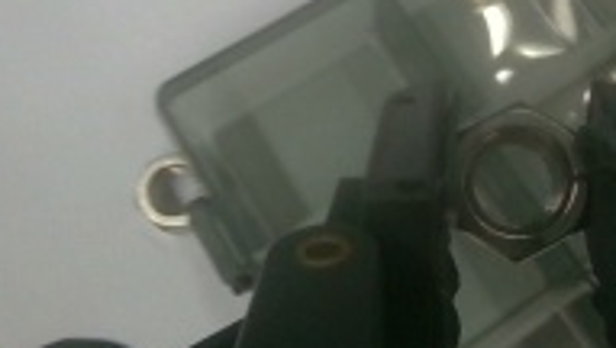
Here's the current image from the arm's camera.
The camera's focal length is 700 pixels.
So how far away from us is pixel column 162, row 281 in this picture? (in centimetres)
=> 21.6 centimeters
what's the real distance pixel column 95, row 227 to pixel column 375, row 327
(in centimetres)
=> 17.2 centimeters
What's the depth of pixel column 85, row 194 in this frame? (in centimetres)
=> 22.4 centimeters
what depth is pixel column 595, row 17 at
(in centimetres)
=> 21.0 centimeters
